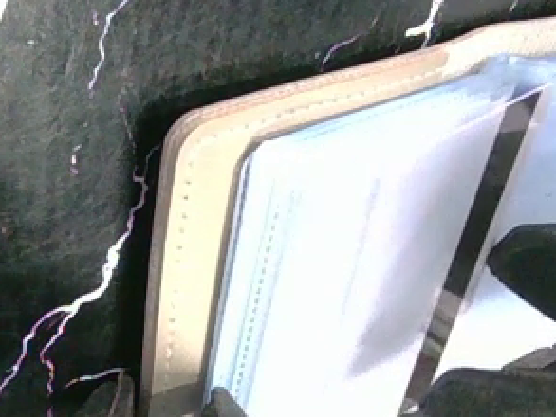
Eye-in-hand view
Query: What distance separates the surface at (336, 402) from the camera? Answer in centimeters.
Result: Roughly 18.0cm.
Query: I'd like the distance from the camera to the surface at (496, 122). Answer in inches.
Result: The surface at (496, 122) sits about 6.5in away.
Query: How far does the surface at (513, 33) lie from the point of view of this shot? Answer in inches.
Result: 6.5in.
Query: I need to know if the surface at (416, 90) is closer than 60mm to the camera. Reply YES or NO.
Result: NO
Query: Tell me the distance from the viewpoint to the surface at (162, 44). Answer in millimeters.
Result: It's 113mm away.
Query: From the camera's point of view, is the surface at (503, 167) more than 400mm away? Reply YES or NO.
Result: NO
